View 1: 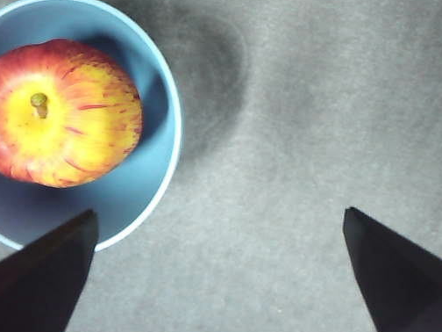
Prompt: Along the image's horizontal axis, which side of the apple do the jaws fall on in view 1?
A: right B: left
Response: A

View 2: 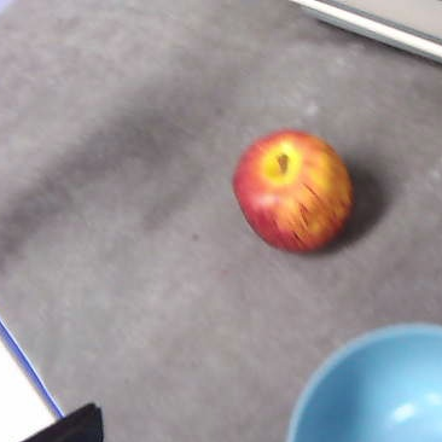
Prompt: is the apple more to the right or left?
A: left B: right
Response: B

